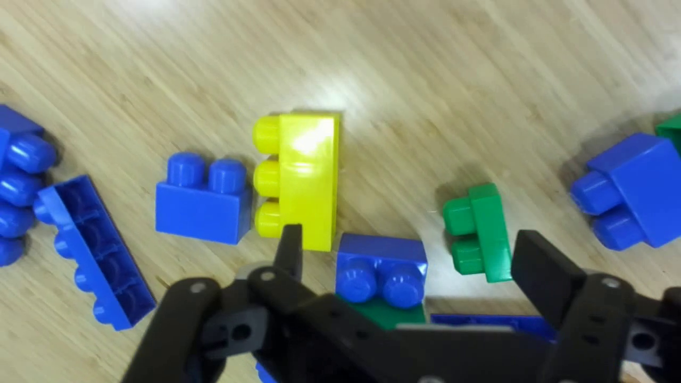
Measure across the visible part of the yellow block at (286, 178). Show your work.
Actual size ≈ 5.9 cm
Edges: (254, 177), (337, 182)
Size in pixels = √((337 − 254)² + (182 − 177)²) = 83 px
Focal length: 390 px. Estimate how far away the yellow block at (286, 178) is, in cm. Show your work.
Distance = focal length × actual size / size in pixels = 390 × 5.9 / 83 = 27.7 cm
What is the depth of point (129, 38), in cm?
28.1
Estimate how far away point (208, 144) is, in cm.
29.7
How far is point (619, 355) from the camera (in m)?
0.078
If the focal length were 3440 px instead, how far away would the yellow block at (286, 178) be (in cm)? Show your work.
Distance = focal length × actual size / size in pixels = 3440 × 5.9 / 83 = 244.5 cm
